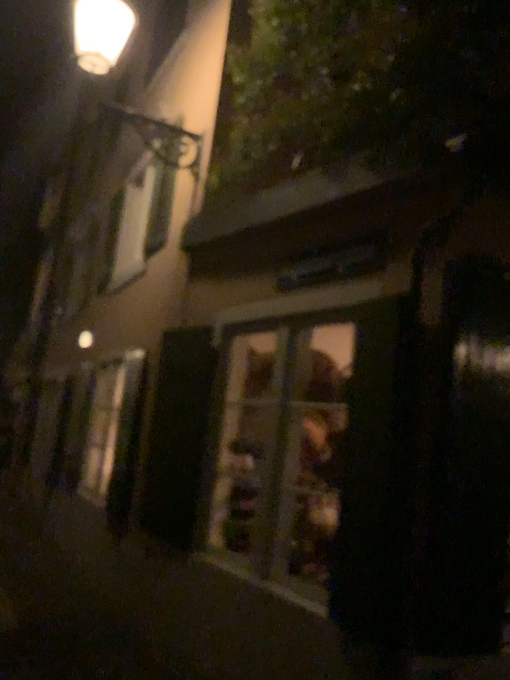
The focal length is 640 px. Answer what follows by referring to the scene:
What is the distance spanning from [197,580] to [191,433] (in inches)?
37.7

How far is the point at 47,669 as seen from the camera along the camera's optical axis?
4020 millimetres

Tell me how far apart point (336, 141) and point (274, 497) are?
6.60 ft

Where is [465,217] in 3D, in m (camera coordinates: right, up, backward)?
(1.00, 0.58, -3.04)

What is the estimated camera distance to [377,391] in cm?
296

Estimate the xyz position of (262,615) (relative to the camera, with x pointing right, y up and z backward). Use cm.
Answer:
(4, -149, -347)

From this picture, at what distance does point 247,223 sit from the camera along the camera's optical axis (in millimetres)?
4175

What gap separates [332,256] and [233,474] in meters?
1.71

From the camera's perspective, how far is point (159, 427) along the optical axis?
475cm

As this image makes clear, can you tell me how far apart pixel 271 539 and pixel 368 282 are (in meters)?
1.59

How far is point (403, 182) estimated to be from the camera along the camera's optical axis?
3186 millimetres

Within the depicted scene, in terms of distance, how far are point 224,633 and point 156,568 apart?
0.96 meters

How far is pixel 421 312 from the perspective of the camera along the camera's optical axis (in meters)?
2.95

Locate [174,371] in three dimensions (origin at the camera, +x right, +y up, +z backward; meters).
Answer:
(-0.60, -0.23, -4.71)

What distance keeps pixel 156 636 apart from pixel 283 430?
5.94 ft

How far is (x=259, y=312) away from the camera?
410cm

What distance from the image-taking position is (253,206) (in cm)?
412

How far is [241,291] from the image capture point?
4311 millimetres
